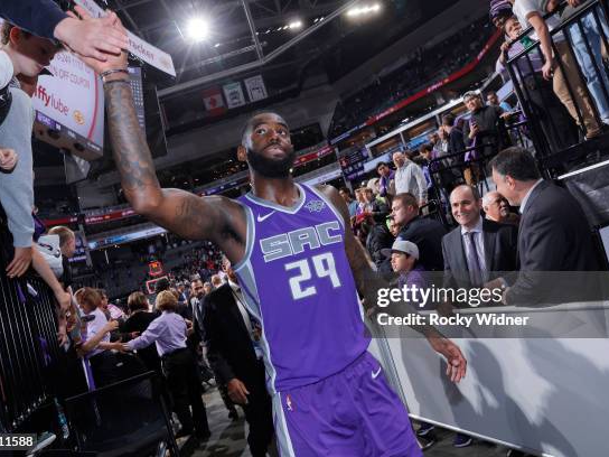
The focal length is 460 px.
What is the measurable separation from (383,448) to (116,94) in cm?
172

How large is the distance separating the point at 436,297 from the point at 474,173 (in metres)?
3.27

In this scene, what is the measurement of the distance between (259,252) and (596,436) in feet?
7.50

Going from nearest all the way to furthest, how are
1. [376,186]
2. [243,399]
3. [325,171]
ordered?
1. [243,399]
2. [376,186]
3. [325,171]

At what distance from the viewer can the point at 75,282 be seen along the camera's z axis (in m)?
29.8

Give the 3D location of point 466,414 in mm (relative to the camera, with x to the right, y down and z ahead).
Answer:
(1307, 1507, 3759)

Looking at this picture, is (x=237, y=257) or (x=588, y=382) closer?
(x=237, y=257)

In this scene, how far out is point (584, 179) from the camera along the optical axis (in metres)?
3.95

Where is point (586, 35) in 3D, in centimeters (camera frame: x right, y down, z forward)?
(230, -158, 381)

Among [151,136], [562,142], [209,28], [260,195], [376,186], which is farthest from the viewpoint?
[209,28]

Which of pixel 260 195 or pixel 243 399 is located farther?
pixel 243 399

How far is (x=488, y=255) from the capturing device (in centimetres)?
389

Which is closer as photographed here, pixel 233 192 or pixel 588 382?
pixel 588 382

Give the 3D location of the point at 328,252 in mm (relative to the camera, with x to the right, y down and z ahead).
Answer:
(115, 115, 2219)

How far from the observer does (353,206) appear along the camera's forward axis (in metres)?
10.2

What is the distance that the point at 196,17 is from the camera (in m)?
12.4

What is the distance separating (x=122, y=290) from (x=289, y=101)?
17785 millimetres

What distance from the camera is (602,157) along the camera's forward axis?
3852 millimetres

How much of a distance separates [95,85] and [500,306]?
14.6ft

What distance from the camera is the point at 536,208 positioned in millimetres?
3115

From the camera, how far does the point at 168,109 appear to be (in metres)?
30.5

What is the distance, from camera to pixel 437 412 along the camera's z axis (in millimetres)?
4127

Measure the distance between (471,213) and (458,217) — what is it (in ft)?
0.38
